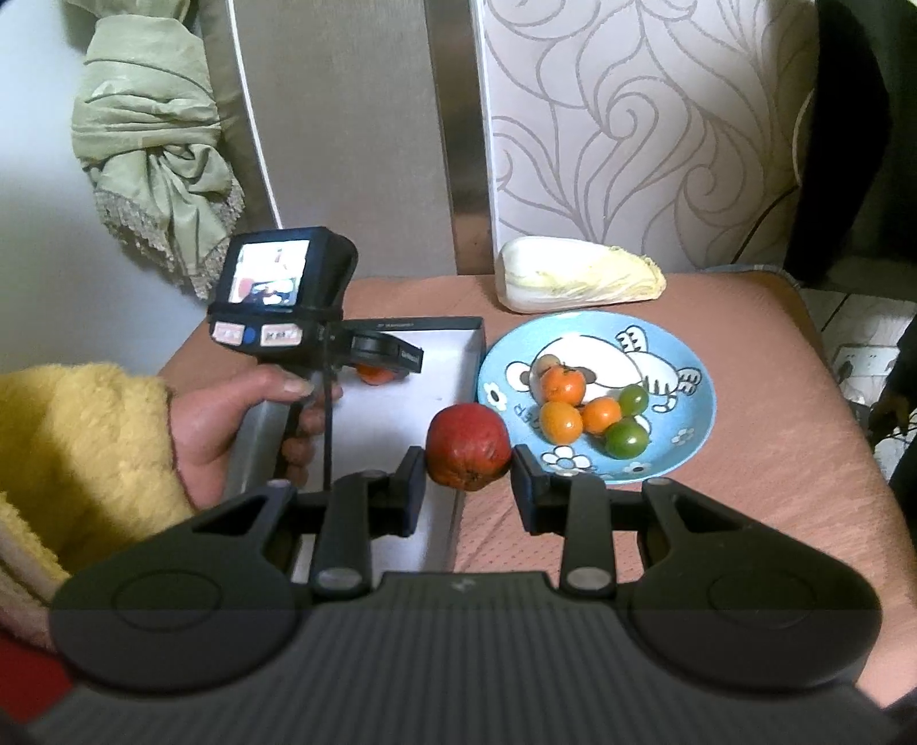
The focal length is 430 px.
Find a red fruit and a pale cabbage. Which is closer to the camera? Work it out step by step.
Red fruit: pixel (469, 446), depth ≈ 13.1 cm
Pale cabbage: pixel (579, 275), depth ≈ 44.0 cm
Compare the depths: 13.1 < 44.0
Answer: red fruit
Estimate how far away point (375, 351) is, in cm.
27.5
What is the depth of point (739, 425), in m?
0.324
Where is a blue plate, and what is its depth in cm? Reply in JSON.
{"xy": [688, 441], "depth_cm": 29.5}
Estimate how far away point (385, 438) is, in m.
0.357
